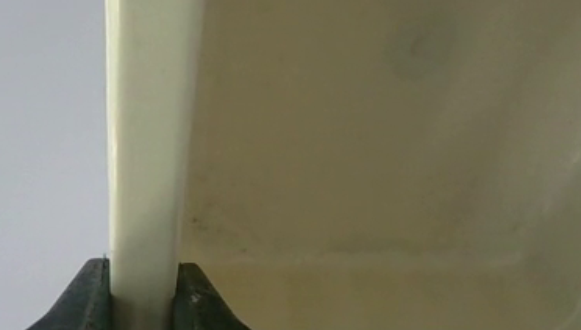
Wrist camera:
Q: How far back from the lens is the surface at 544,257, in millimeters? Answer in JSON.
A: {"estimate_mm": 299}
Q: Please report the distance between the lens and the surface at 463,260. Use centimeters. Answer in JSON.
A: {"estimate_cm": 29.5}
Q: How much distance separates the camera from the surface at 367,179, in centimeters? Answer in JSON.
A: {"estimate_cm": 25.9}
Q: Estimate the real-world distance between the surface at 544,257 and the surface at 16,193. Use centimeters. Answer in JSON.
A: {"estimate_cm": 36.7}
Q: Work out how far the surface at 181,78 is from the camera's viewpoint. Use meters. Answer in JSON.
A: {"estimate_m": 0.097}
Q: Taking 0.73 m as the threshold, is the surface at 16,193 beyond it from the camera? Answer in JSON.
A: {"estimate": false}
